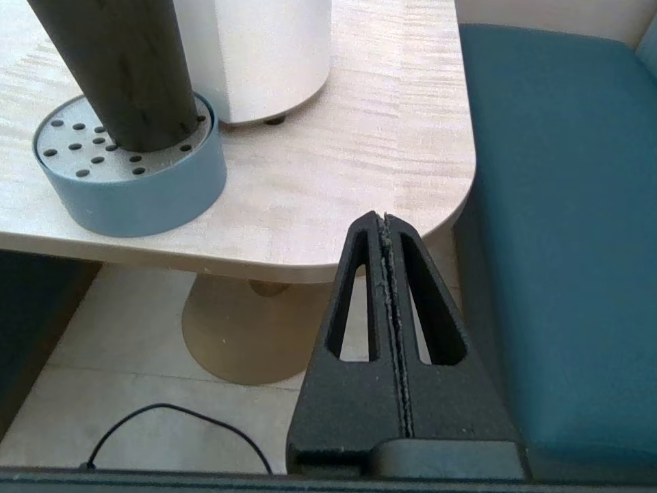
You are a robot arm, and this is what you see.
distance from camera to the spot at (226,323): 108.0 cm
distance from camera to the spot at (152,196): 28.7 cm
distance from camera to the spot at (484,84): 100.9 cm
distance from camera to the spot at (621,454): 52.6 cm
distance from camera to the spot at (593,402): 53.6 cm
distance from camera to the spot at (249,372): 101.2 cm
